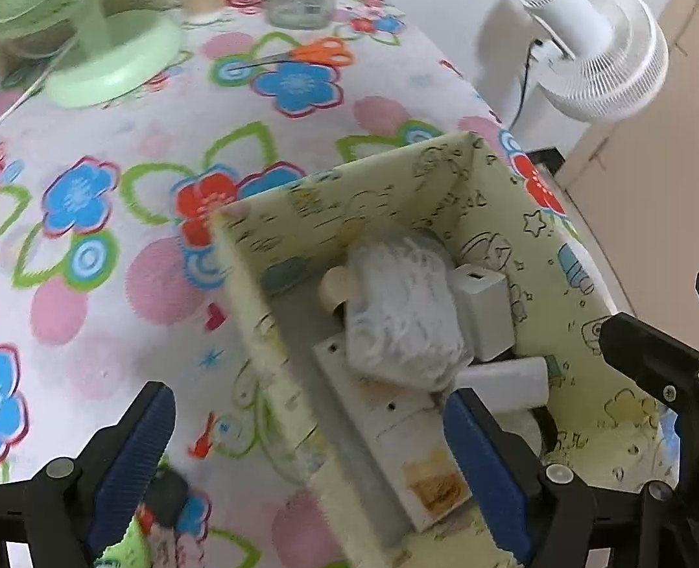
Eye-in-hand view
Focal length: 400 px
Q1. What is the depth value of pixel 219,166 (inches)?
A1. About 11.5 inches.

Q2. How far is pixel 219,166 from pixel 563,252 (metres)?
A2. About 0.249 metres.

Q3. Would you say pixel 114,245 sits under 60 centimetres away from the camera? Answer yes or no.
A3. Yes.

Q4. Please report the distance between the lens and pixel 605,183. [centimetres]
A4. About 111.2 centimetres.

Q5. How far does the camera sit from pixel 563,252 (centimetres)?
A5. About 18.0 centimetres.

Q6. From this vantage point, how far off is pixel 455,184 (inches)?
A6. About 9.0 inches.

